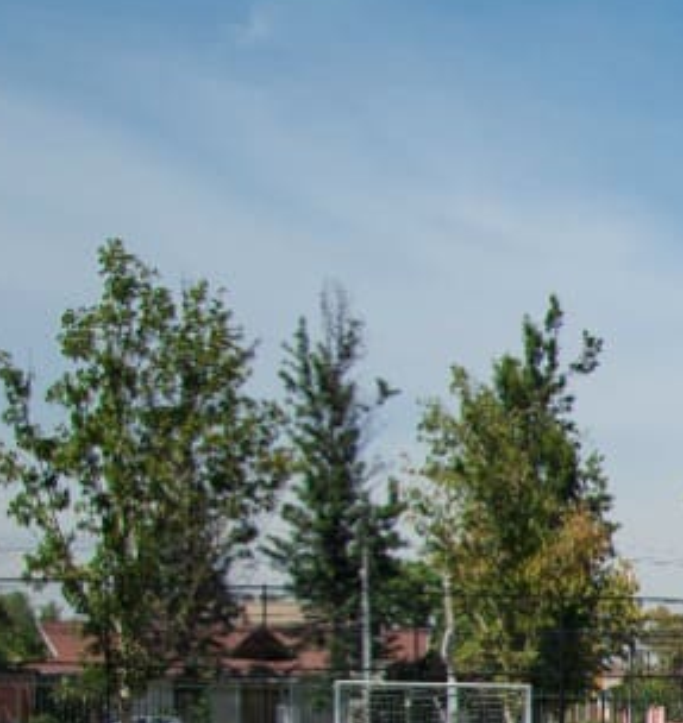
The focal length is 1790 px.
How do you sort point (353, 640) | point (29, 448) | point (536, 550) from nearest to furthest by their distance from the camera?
point (29, 448)
point (536, 550)
point (353, 640)

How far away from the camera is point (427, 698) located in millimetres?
36608

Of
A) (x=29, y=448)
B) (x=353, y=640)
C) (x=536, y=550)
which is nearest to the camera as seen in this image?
(x=29, y=448)

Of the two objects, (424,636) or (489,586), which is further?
(424,636)

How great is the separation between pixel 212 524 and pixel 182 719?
609 cm

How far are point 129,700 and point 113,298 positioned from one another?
31.1 feet

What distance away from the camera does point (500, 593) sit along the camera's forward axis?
46796mm

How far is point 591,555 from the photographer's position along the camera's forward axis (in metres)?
48.0

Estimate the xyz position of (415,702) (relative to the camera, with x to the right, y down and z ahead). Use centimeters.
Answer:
(150, 696, 3612)

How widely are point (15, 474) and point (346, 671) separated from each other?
16.1 meters

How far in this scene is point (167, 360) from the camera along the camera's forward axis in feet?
136

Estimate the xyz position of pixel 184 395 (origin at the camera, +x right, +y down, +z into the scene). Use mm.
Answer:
(-3613, 809, 41415)

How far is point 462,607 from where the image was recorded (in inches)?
1902

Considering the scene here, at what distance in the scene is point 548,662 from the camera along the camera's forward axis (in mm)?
43002

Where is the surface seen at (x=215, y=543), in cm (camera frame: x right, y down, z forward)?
(-294, 426, 4174)

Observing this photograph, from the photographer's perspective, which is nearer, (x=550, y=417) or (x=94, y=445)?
(x=94, y=445)

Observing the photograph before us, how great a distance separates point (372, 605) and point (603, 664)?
16.6 m

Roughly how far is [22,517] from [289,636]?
23084 millimetres

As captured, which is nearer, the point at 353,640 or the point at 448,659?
the point at 448,659

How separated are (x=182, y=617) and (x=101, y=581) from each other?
2.41 m

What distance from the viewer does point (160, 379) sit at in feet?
136

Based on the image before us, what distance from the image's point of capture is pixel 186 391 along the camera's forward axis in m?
41.4

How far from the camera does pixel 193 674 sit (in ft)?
130
